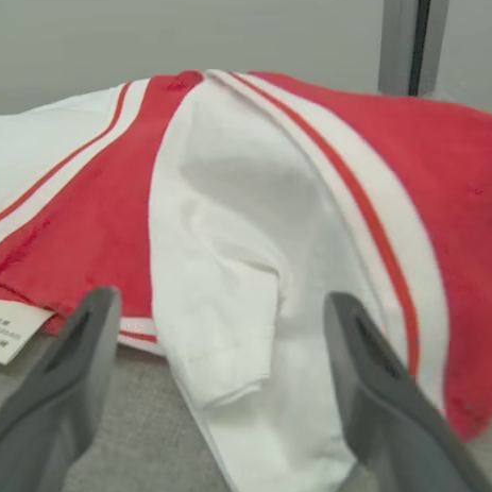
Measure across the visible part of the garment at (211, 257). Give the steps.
True size ~ 12.6 cm
Edges: (205, 75), (218, 463)
Size in pixels = sqrt((218 - 205)**2 + (463 - 75)**2) = 388 px
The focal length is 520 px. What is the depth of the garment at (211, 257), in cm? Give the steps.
Distance from the camera = focal length * true size / size in pixels = 520 * 12.6 / 388 = 16.9 cm
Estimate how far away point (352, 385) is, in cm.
8.5
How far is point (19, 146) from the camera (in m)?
0.254
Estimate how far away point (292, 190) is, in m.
0.154
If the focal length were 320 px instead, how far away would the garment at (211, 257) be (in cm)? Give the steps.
Distance from the camera = focal length * true size / size in pixels = 320 * 12.6 / 388 = 10.4 cm
